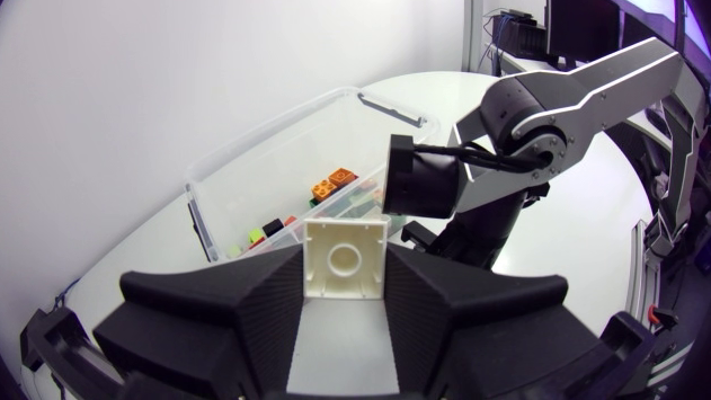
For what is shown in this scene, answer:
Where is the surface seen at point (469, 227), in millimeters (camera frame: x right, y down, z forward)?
(111, 28, 232)

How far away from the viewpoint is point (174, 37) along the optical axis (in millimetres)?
333

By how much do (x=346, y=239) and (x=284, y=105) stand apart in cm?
62.0

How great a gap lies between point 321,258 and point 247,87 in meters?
0.567

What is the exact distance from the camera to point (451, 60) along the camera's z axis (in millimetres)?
1150

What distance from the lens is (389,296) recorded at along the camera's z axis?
3.55 inches

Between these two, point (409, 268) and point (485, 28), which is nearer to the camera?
point (409, 268)

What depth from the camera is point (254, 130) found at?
31.3 cm

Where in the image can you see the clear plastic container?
(275, 139)

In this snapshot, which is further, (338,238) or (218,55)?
(218,55)

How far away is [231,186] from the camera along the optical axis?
12.64 inches

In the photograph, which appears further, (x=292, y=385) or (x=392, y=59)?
(x=392, y=59)

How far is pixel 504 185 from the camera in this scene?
6.83 inches

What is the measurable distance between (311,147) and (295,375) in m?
0.327

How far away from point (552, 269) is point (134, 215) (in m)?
0.846

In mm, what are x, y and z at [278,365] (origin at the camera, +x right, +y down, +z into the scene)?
(-23, 51, 64)

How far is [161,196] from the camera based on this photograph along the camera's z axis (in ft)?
1.577

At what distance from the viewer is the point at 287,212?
16.26 inches

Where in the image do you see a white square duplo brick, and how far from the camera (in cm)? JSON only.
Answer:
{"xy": [345, 258], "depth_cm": 10.0}
